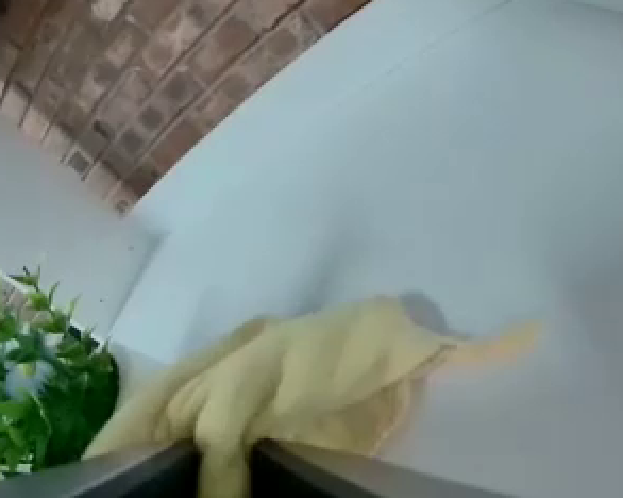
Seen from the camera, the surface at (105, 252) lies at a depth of 0.462 metres.
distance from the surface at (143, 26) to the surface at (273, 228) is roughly 0.388 metres
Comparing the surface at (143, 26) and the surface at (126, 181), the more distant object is the surface at (126, 181).
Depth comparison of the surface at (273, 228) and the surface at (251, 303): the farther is the surface at (273, 228).
